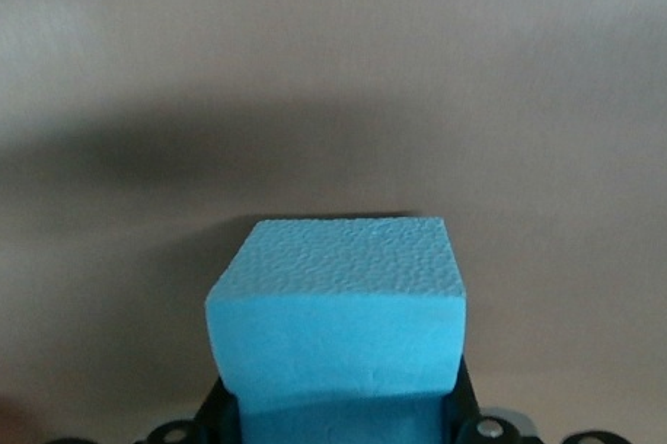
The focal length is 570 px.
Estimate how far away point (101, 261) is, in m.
0.209
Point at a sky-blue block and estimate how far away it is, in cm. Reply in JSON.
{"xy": [338, 315], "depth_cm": 12.1}
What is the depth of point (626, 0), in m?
0.180
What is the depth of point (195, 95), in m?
0.194
